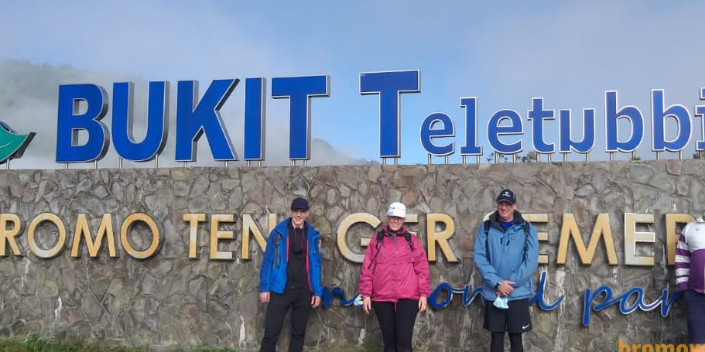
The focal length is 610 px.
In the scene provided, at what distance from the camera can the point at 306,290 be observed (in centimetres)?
558

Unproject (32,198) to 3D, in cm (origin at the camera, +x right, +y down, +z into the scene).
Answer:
(-371, 26, 744)

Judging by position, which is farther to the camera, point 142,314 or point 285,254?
point 142,314

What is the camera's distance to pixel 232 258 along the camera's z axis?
6.62 m

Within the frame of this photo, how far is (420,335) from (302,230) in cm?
161

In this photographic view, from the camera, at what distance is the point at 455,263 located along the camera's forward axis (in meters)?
6.01

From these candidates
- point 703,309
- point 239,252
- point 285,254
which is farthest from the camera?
point 239,252

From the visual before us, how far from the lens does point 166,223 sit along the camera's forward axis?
22.7 ft

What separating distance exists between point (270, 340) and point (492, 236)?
216 centimetres

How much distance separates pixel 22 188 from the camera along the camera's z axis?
751 centimetres

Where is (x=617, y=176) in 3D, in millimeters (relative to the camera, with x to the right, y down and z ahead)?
(2579, 8, 5799)

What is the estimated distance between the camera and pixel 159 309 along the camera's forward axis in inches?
267

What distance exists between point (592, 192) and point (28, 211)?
630 centimetres

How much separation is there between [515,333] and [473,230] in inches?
55.8

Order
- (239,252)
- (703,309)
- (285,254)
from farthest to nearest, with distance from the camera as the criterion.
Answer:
(239,252) > (285,254) > (703,309)

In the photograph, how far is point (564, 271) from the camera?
5.77 m

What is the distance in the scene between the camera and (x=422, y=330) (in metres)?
6.03

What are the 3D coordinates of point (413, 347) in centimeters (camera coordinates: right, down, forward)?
(61, 170, 604)

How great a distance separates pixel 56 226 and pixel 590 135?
6003mm

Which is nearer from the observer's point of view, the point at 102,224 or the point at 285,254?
the point at 285,254

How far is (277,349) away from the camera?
6.37 m

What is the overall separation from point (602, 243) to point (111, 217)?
17.3ft
